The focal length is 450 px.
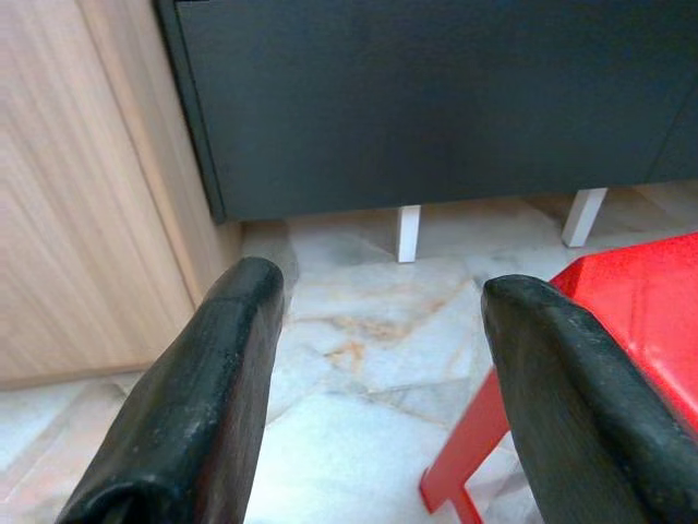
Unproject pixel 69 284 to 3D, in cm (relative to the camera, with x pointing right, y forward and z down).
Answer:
(-35.1, 54.6, 3.1)

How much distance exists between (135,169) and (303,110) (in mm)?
251

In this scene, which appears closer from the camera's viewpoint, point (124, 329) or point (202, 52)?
point (202, 52)

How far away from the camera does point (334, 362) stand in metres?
0.775

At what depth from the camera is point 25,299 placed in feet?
1.810

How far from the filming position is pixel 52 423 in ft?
2.261

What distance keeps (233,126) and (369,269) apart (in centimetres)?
44.5

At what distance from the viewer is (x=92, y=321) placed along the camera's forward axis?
1.943 ft

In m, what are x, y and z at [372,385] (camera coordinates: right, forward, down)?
(0.033, 0.741, 0.211)

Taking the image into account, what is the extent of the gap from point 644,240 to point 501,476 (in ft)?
2.306

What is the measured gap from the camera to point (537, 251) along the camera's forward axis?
3.263 ft

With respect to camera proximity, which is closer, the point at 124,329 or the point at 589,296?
the point at 589,296

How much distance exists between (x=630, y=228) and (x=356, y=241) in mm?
662

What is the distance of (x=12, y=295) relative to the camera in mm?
543

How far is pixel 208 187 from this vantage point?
0.669 metres

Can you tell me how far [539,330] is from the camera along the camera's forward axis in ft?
0.253

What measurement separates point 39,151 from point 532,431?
1.662ft

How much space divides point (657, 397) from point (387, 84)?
0.610m

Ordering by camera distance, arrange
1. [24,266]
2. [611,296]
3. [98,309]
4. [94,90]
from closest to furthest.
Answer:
[611,296], [94,90], [24,266], [98,309]

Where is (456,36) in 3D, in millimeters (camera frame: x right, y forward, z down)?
(137, 585, -294)

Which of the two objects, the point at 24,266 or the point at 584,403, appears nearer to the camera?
the point at 584,403

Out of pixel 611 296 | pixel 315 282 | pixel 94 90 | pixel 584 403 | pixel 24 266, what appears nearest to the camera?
pixel 584 403

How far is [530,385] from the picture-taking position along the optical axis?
3.14 inches
